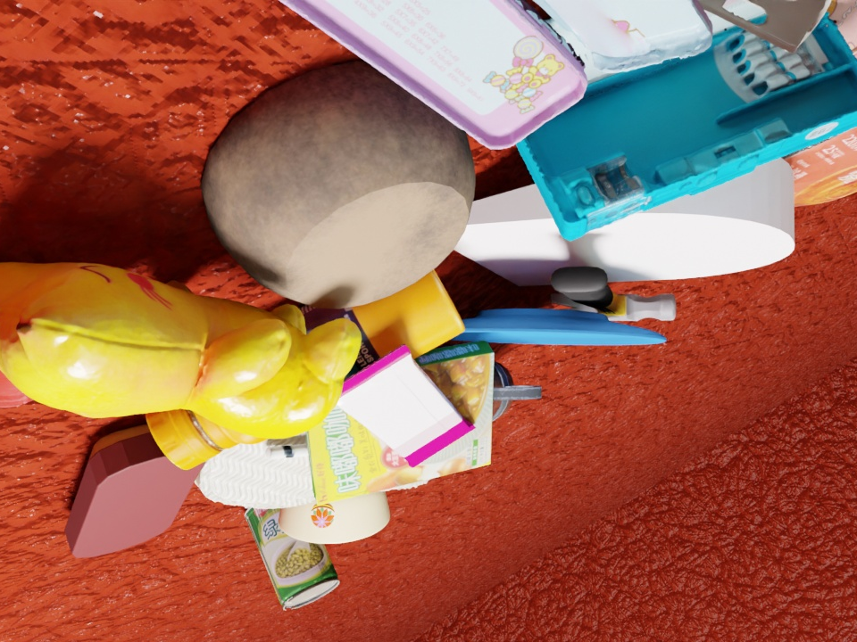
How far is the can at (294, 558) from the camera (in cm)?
92.3
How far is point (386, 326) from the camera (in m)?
0.58
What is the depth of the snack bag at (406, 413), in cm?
66.4
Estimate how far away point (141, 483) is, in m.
0.66
